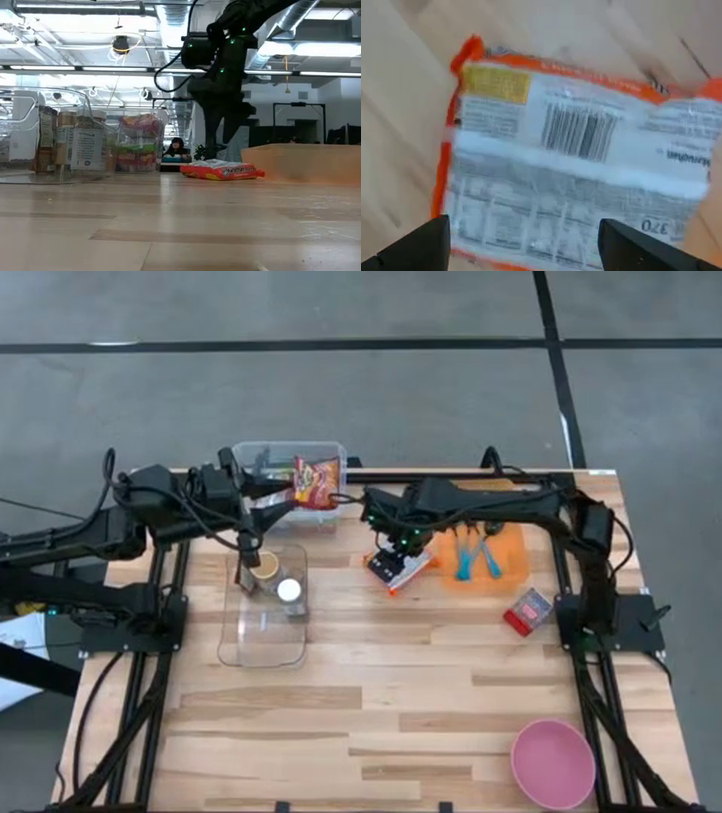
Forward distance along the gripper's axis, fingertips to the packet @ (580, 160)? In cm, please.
about 4.2 centimetres

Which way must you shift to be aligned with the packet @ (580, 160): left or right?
right

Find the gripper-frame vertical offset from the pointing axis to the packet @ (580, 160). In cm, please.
1.2 centimetres up

